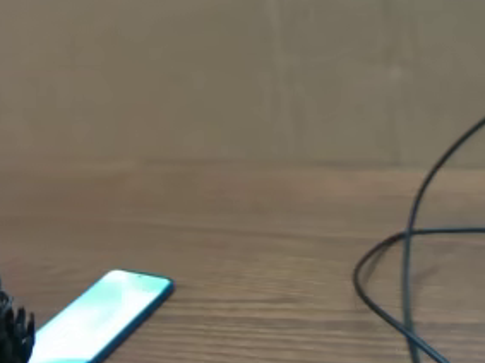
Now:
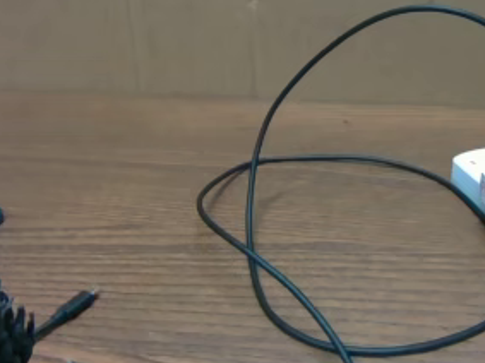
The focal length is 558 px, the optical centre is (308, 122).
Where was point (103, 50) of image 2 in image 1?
[252, 123]
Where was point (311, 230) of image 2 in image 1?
[469, 309]
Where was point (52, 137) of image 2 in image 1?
[210, 208]
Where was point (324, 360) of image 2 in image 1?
out of view
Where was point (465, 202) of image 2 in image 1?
out of view
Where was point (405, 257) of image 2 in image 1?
out of view
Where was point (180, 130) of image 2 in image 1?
[327, 200]
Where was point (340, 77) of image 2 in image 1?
out of view
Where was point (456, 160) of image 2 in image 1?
out of view
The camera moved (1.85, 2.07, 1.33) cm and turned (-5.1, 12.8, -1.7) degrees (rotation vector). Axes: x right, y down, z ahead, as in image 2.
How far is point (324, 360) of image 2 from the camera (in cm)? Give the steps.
In image 1: out of view, so can't triangulate
Depth by eye ≈ 31.7 cm
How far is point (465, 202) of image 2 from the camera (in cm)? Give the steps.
In image 1: out of view, so can't triangulate
Depth by eye ≈ 45.7 cm
